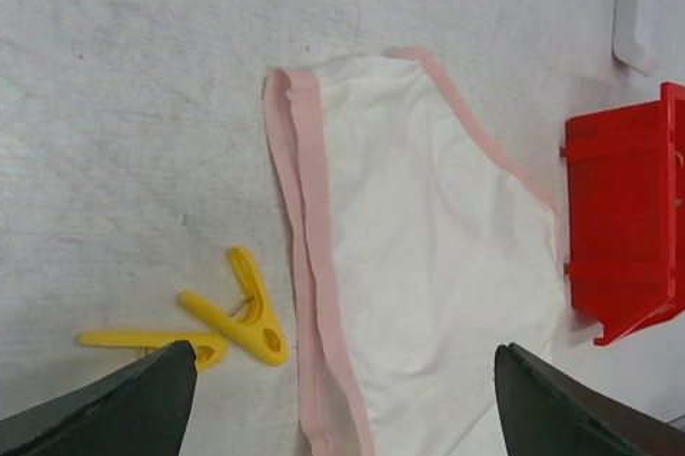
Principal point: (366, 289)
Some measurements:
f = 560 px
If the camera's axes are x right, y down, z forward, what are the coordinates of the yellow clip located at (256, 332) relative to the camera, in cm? (-4.8, 1.9, 24.8)
